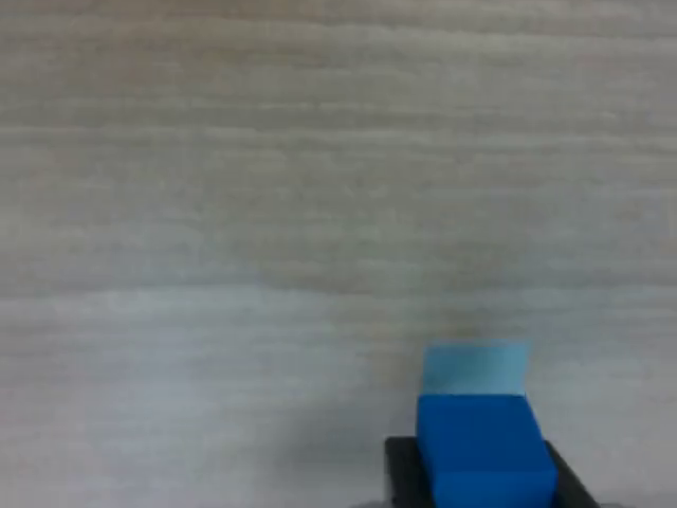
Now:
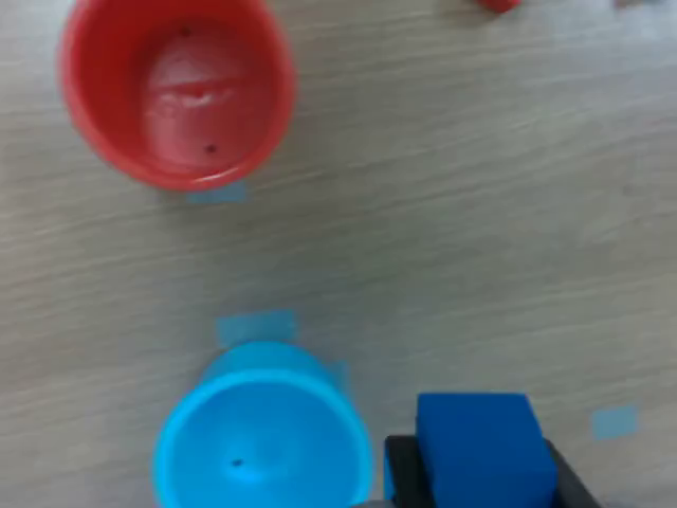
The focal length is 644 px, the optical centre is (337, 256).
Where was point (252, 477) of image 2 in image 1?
out of view
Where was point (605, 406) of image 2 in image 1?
[472, 335]
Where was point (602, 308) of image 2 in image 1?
[528, 96]
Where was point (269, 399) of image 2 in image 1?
out of view
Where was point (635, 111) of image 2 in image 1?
out of view
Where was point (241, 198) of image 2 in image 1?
out of view
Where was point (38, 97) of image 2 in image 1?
out of view
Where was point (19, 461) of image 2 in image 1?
out of view
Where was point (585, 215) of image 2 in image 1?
out of view
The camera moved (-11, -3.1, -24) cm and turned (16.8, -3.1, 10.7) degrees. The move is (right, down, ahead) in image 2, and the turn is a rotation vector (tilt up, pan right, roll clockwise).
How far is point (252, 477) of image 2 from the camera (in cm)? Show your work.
Match in image 1: out of view, so can't triangulate
Estimated depth ≈ 37.2 cm
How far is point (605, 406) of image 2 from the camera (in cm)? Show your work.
Match in image 1: (472, 335)
Lens distortion: small
Corrected for the turn = (472, 335) rotated by (-16.8, 3.1, -10.7) degrees = (553, 508)
Disparity in y = 508 - 406 = 102 px
Pixels from centre = 508 - 256 = 252 px
Depth = (focal length · move down - pixels from centre · move ahead) / disparity = (644 · (-3.1) - 252 · (-24)) / 102 = (-1996.4 - (-6048)) / 102 = 4051.6 / 102 = 39.7 cm
